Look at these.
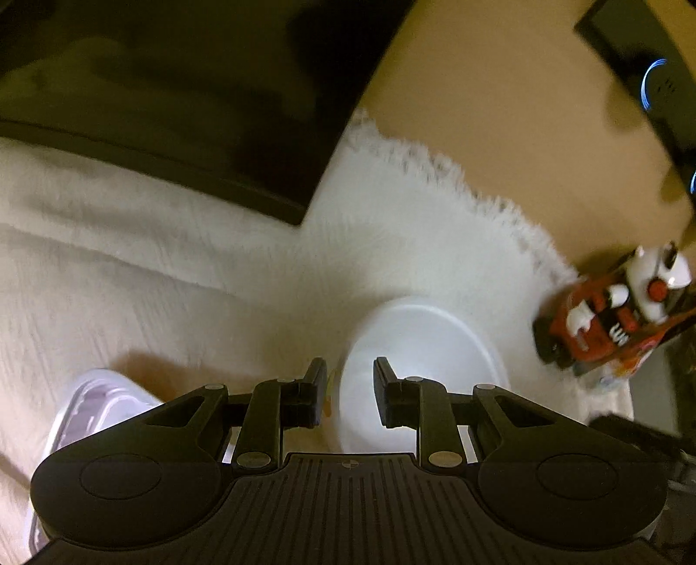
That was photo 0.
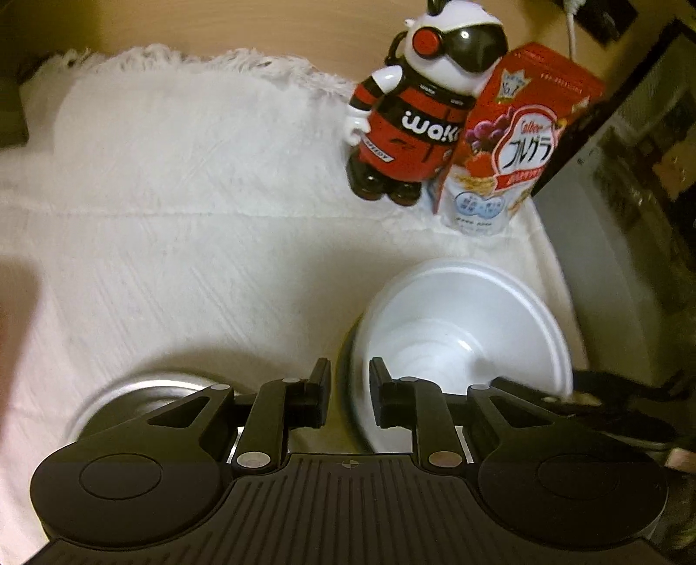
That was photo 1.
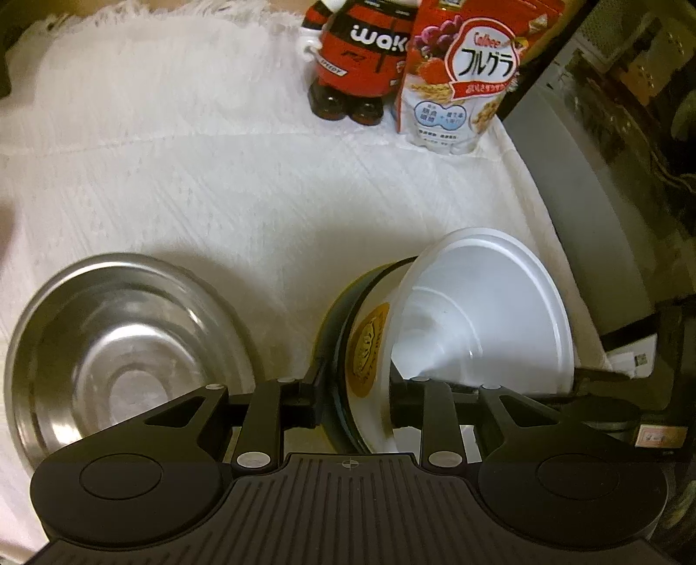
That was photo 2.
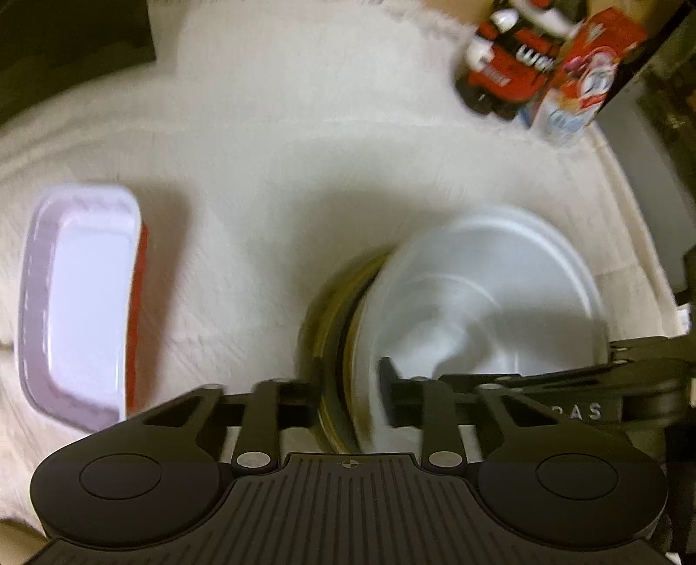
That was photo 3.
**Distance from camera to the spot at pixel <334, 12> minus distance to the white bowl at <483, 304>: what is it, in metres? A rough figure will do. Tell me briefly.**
It's 0.06 metres farther away.

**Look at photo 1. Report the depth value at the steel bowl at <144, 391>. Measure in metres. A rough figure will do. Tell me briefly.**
About 0.16 metres.

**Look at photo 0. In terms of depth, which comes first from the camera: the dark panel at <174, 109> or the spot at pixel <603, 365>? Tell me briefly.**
That would be the dark panel at <174, 109>.

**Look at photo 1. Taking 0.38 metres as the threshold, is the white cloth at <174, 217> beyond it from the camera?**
no

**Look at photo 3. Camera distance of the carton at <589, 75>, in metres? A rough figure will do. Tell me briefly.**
It's 0.25 metres away.

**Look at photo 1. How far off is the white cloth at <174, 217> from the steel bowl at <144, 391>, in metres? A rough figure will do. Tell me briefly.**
0.17 metres

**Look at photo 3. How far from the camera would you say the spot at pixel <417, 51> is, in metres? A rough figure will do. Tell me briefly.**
The depth is 0.32 metres.

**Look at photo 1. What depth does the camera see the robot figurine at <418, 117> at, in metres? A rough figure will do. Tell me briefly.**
0.25 metres from the camera.

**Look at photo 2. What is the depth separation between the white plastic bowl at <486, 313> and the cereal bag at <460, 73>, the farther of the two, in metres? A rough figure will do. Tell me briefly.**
The gap is 0.06 metres.

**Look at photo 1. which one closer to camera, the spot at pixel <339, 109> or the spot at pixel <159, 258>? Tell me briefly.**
That would be the spot at pixel <159, 258>.

